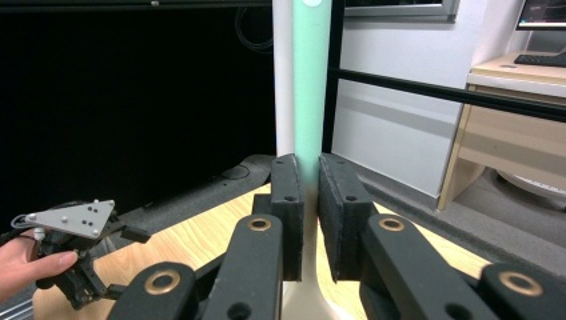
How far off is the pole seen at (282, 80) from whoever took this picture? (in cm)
16.9 cm
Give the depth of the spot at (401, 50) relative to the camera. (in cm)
141.1 cm
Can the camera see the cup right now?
No
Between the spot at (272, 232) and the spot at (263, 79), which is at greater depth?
The spot at (263, 79)
